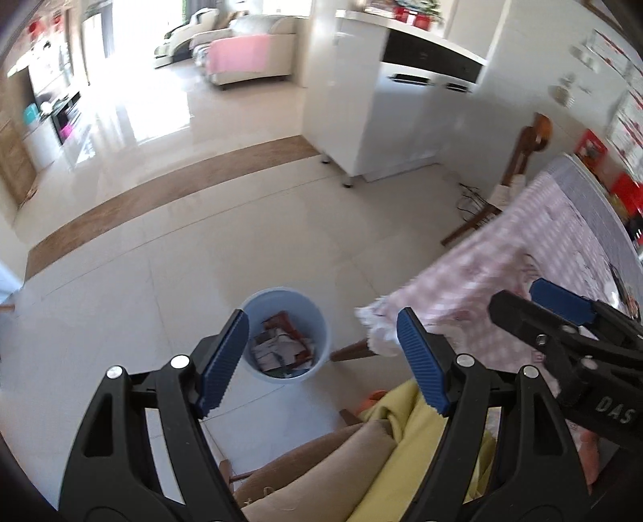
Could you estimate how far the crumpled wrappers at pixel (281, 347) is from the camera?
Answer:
0.676 m, roughly.
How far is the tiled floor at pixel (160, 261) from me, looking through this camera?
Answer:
0.861 m from the camera.
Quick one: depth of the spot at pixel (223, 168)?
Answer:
1.240 m from the camera.
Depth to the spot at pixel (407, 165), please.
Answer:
1.395 m.
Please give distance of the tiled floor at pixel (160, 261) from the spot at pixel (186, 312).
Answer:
Just about 0.268 m.
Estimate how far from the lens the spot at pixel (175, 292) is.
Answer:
The depth is 0.802 m.
